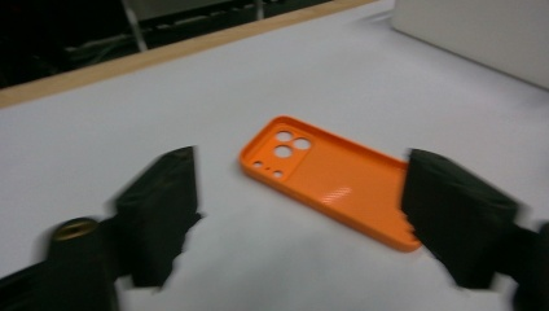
Question: distance from camera to the case located at (337, 176)? Tell me briefly.
Answer: The camera sees the case located at (337, 176) at a depth of 233 millimetres.

Question: Looking at this photo, is the point at (255, 263) farther from the camera than the point at (114, 57)? True or false?
Answer: False.

Question: Checking: how far is the case located at (337, 176) from the point at (468, 162)? Tell me briefly.
Answer: Between the case located at (337, 176) and the point at (468, 162), the distance is 119 millimetres.

Question: What's the as-the-crow-flies distance from the point at (263, 183) to the point at (452, 296)? Tell me briefly.
Answer: The real-world distance between the point at (263, 183) and the point at (452, 296) is approximately 147 millimetres.

Question: How far do you reckon the point at (179, 114) is from the point at (114, 57)? Tell me briefly.
Answer: The point at (114, 57) lies at a distance from the point at (179, 114) of about 1720 millimetres.

